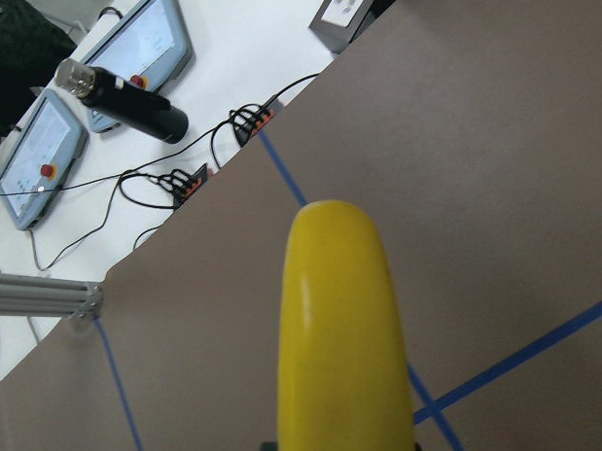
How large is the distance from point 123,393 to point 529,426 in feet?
1.733

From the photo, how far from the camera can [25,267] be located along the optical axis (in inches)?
41.01

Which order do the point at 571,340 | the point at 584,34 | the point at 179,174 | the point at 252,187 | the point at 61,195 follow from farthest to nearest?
the point at 61,195, the point at 179,174, the point at 252,187, the point at 584,34, the point at 571,340

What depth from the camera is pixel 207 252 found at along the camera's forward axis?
2.027ft

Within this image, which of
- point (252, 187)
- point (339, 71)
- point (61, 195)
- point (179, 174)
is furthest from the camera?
point (61, 195)

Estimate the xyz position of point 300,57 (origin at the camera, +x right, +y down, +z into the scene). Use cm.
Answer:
(-0.2, -27.7, 73.7)

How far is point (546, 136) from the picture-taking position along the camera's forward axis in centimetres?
42.6

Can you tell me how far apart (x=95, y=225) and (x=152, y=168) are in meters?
0.185

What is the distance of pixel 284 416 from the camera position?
12.9 cm

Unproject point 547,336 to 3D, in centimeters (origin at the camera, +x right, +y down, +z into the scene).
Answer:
(21.6, 9.8, 39.5)

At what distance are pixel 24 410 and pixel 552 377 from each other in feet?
2.651

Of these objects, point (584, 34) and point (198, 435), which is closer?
point (584, 34)

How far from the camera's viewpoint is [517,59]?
45.2cm

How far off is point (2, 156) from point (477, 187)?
3.946 ft

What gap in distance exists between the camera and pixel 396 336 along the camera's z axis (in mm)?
133

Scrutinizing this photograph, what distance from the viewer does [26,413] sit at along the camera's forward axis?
2.501 feet

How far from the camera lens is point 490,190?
0.442 m

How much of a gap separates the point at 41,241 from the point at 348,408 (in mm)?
1094

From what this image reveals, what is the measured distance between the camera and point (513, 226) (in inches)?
16.73

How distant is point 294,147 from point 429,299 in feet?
0.837

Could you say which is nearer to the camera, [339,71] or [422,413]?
[422,413]

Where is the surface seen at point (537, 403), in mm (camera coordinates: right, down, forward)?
(205, 155, 389)

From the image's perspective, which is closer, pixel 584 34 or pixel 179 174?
pixel 584 34
